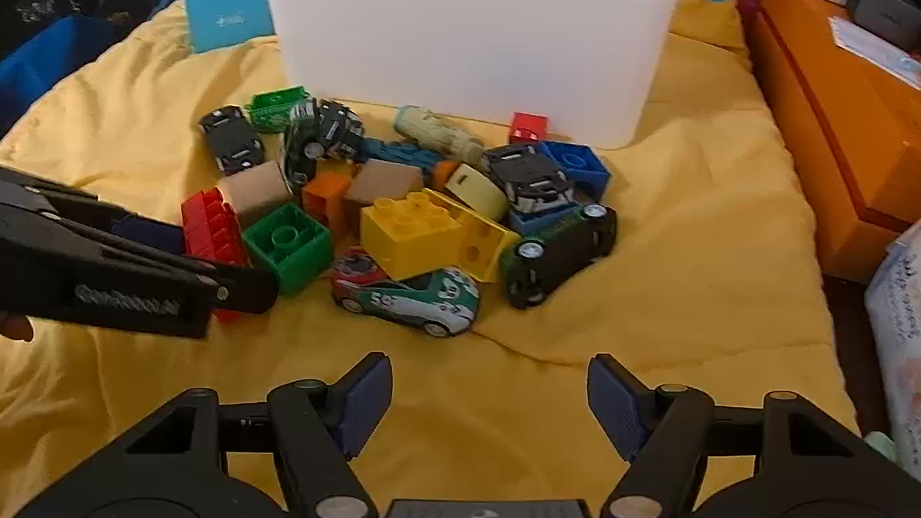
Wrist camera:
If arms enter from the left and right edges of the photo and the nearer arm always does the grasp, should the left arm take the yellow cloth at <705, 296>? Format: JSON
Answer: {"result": "no"}
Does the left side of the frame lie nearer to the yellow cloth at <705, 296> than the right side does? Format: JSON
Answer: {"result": "no"}
